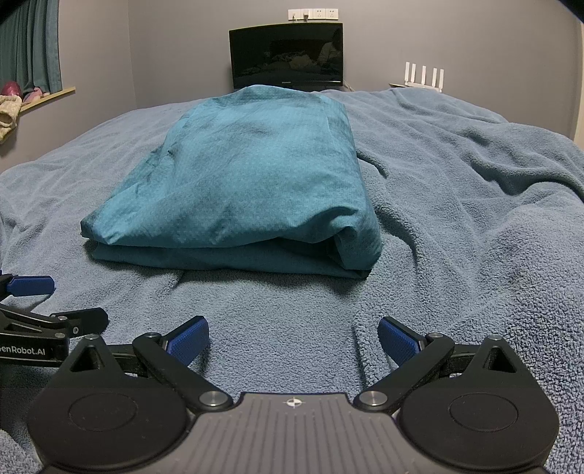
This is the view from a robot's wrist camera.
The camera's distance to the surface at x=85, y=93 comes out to 138.2 centimeters.
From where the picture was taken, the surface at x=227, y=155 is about 19.0 centimeters away.
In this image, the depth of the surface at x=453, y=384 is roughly 5.4 centimeters.
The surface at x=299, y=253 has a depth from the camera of 19.1 centimeters.
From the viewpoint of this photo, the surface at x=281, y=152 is 17.8 centimeters away.
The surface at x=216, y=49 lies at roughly 157.4 centimeters from the camera.
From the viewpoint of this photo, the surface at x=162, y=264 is 20.1 centimeters away.
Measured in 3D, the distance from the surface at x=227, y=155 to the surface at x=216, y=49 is 205.7 centimeters.
